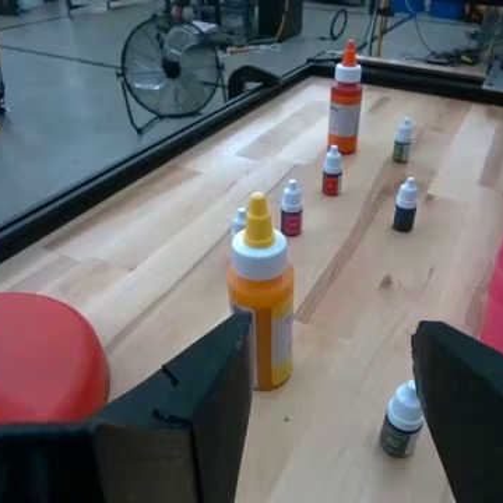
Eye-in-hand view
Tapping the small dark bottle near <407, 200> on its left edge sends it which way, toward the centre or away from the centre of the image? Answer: away from the centre
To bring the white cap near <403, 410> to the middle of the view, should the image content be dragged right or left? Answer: left
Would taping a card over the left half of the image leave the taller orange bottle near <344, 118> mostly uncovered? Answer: yes
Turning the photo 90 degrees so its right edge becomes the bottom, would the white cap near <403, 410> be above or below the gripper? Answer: below
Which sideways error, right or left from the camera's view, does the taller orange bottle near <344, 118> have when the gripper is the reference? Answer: right
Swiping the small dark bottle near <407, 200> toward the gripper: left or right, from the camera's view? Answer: left
